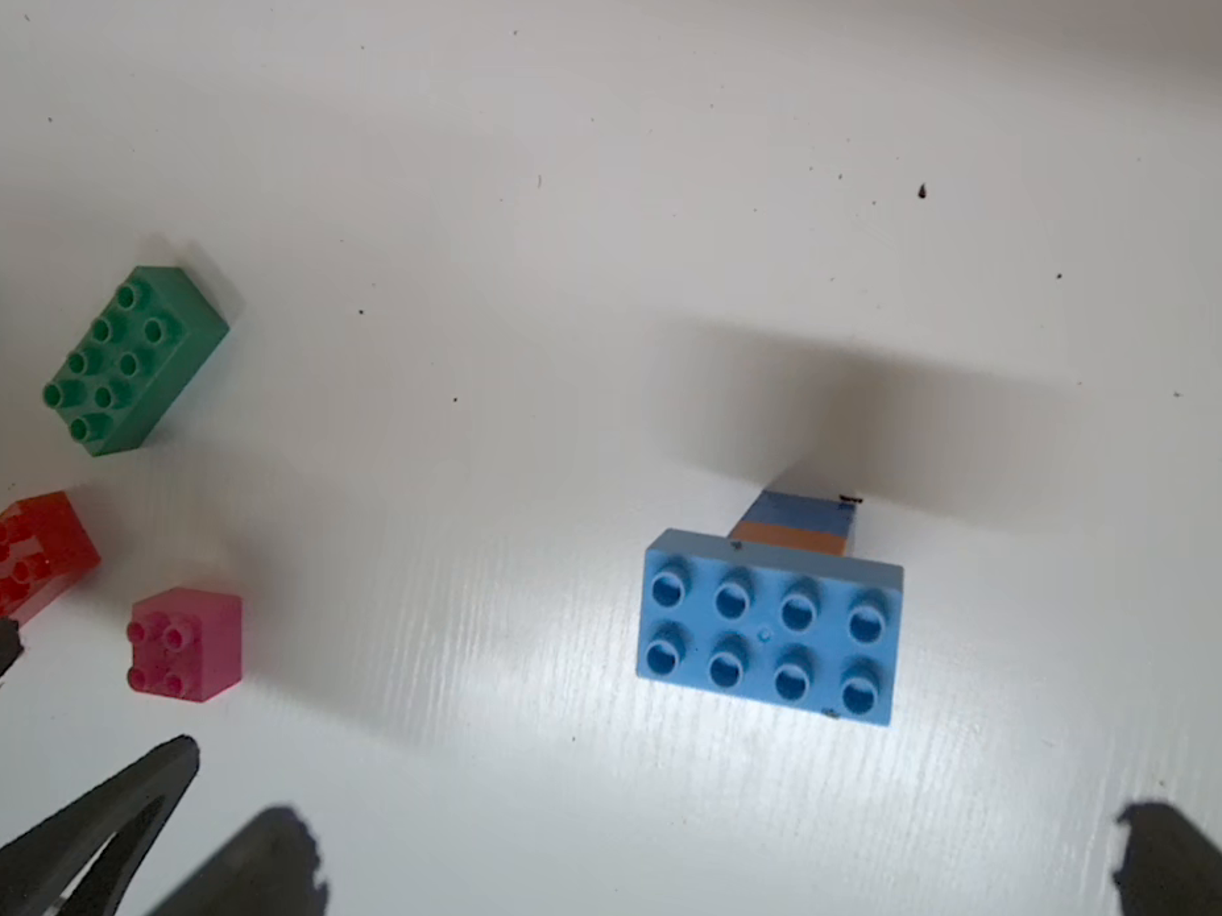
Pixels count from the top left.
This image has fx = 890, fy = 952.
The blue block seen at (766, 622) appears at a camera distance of 215 mm.
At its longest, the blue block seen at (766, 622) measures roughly 61 mm.
